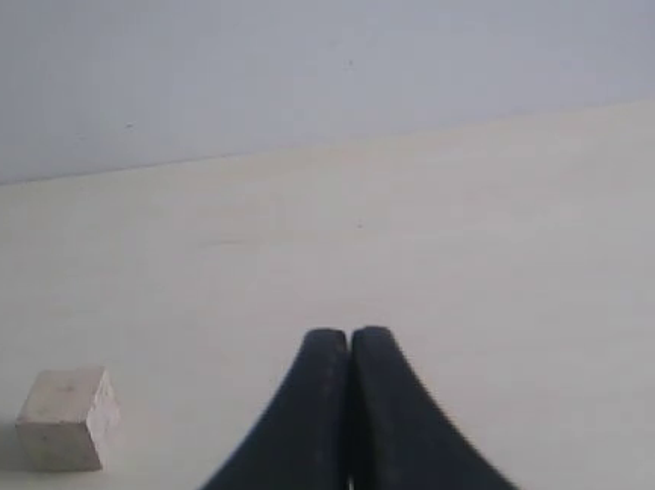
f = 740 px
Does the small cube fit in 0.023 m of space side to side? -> no
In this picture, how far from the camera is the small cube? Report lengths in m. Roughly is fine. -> approximately 0.40 m
